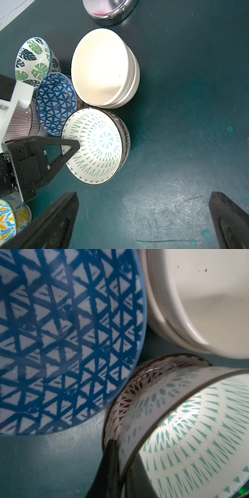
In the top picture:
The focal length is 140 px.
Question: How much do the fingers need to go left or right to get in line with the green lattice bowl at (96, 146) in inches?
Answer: Left 3.5 inches.

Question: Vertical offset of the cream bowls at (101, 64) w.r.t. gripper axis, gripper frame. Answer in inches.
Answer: Up 2.3 inches.

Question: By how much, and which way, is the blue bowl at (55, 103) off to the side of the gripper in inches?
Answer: Left 7.8 inches.

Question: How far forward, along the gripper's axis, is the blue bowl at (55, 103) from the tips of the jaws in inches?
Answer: 9.7 inches.

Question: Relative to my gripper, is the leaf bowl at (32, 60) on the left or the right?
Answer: Left.

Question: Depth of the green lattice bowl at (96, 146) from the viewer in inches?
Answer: 11.3 inches.

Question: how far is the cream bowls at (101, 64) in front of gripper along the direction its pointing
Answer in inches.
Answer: 9.2 inches.

